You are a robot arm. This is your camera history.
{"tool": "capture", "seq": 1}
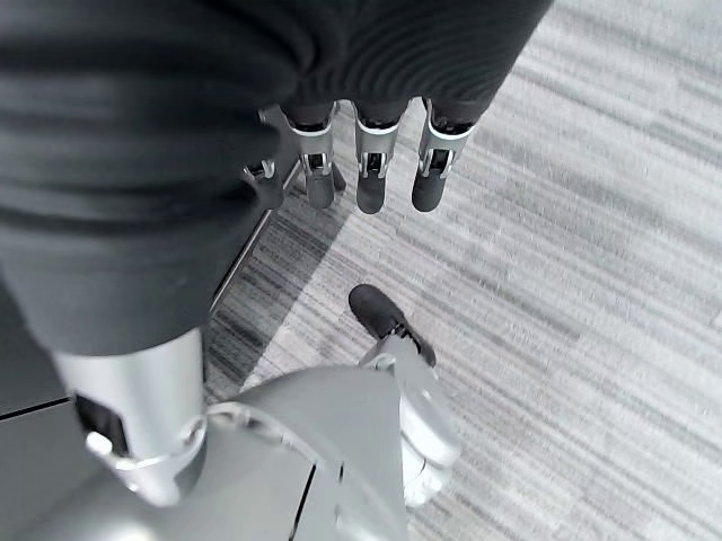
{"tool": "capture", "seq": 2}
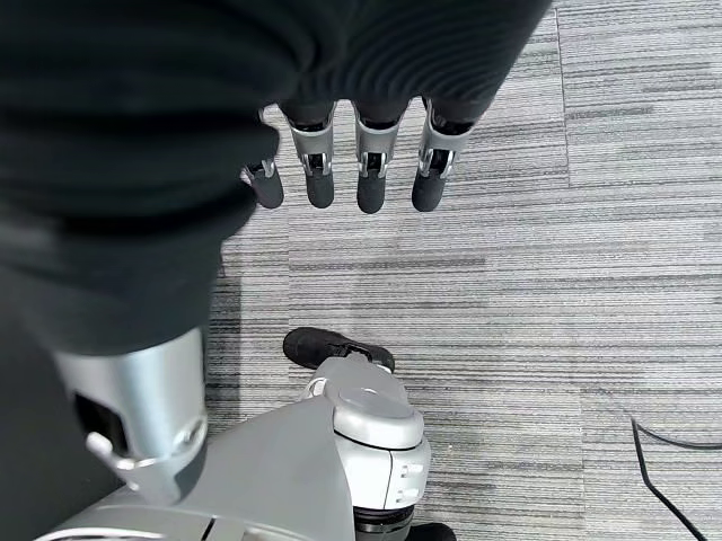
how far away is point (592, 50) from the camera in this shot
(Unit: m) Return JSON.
{"estimate_m": 0.55}
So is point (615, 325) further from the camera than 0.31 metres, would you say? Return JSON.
{"estimate": true}
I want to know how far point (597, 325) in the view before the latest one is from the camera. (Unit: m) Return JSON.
{"estimate_m": 0.52}
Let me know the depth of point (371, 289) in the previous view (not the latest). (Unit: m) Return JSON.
{"estimate_m": 0.60}
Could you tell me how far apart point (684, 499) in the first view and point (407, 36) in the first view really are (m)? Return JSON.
{"estimate_m": 0.70}
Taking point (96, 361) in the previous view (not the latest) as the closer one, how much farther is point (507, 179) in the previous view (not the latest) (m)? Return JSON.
{"estimate_m": 0.51}
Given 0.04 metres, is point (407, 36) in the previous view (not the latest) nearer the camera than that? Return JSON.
{"estimate": false}
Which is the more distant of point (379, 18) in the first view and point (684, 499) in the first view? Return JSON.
{"estimate": "point (684, 499) in the first view"}
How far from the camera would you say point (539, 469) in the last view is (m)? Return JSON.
{"estimate_m": 0.52}
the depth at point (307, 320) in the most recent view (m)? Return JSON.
{"estimate_m": 0.60}
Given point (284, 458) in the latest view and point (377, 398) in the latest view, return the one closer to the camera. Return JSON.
{"estimate": "point (284, 458) in the latest view"}
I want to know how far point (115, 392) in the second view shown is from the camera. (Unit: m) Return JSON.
{"estimate_m": 0.07}
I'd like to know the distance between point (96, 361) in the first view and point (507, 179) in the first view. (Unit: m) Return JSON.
{"estimate_m": 0.62}
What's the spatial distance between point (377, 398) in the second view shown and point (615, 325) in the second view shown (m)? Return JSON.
{"estimate_m": 0.43}
